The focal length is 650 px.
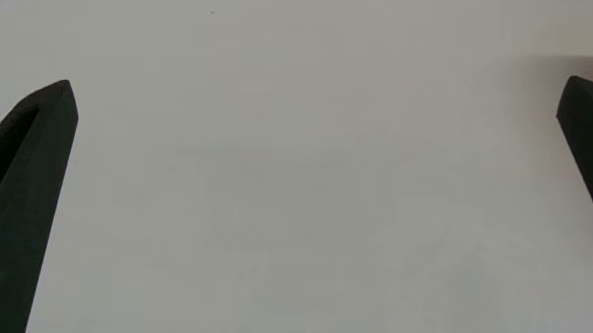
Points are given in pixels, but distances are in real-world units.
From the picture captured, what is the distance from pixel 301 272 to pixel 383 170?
9.2cm

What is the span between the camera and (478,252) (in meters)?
0.351

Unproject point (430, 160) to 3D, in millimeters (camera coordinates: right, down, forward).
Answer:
(83, -5, 402)

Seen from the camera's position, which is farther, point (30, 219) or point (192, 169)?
point (192, 169)

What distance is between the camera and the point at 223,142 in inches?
15.86

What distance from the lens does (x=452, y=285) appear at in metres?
0.335

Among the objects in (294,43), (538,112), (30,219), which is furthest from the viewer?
(294,43)

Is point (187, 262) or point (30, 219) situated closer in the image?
point (30, 219)

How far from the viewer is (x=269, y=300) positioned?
1.058 feet

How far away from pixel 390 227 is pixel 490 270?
56 millimetres

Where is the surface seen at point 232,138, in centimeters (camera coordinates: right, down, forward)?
(-4.1, -1.8, 40.5)

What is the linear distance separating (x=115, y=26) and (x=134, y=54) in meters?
0.042

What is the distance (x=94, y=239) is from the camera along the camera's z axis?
342 mm

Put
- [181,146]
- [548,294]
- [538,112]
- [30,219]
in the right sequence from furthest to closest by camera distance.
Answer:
[538,112], [181,146], [548,294], [30,219]

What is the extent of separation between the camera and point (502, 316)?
1.063ft

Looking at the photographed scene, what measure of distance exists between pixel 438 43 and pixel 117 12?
254 millimetres

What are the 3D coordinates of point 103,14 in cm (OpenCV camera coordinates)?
(-15.4, -12.1, 50.1)

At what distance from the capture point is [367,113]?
16.99 inches

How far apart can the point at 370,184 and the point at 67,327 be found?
18.3 cm

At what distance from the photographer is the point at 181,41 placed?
18.88 inches

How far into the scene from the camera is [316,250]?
0.346 m

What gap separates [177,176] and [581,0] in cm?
40.0

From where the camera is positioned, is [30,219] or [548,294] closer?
[30,219]
